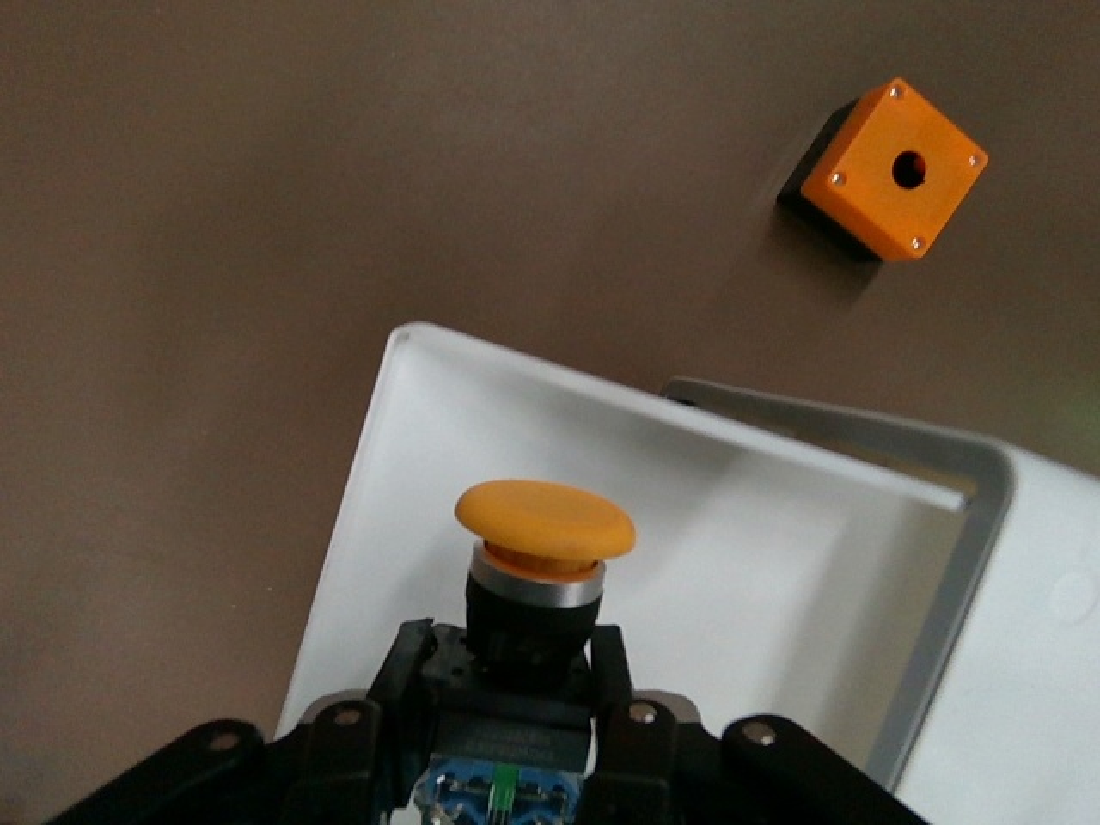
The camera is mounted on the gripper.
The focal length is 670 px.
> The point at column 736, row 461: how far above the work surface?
~22.5 cm
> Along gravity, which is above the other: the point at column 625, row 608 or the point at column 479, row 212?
The point at column 625, row 608
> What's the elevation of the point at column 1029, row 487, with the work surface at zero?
~28.6 cm
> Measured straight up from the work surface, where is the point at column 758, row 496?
~22.6 cm
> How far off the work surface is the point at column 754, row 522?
~22.6 cm
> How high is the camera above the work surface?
~43.5 cm
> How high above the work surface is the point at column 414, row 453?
~22.5 cm
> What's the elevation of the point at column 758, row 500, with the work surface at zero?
~22.6 cm
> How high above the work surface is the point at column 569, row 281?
~0.0 cm
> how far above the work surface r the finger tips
~28.4 cm
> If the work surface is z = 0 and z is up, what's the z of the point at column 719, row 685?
~22.6 cm
